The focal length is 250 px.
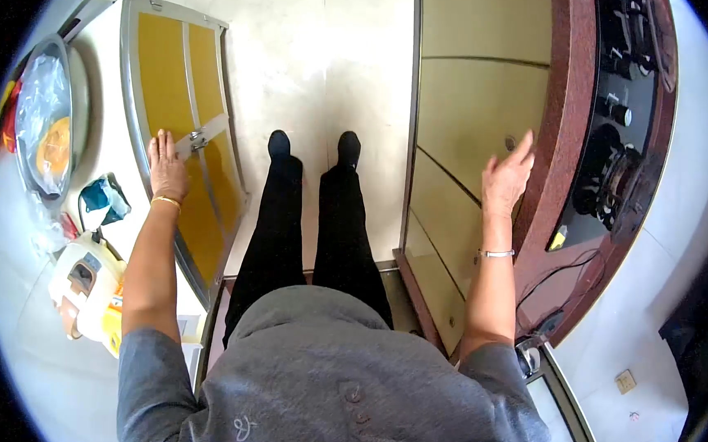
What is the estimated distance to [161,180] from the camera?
35.0cm

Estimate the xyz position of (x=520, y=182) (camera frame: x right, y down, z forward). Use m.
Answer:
(0.273, -0.065, 0.351)

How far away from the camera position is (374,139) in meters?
1.055

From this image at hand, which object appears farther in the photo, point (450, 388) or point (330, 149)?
point (330, 149)

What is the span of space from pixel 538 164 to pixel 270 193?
0.801 meters

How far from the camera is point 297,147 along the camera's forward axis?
1035 mm

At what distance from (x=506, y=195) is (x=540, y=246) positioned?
0.527ft

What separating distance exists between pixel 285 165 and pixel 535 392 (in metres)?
1.472

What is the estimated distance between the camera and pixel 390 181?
46.42 inches

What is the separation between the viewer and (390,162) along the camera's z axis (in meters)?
1.122

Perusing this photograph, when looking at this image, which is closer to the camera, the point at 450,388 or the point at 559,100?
the point at 450,388

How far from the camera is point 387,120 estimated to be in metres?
0.999

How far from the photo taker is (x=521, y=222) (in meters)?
0.389

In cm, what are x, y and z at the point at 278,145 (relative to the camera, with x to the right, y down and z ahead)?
(-32.5, -32.2, 101.4)

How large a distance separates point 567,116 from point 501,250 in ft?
0.791

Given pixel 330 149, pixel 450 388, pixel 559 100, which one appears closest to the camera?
pixel 450 388

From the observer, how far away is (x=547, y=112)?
27.8cm

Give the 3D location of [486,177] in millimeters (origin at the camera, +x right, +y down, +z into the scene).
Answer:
(212, -70, 364)

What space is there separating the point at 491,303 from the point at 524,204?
0.188m

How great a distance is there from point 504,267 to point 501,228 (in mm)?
62

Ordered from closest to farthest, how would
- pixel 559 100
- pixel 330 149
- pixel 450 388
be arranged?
1. pixel 450 388
2. pixel 559 100
3. pixel 330 149

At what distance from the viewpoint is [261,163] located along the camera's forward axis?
40.63 inches
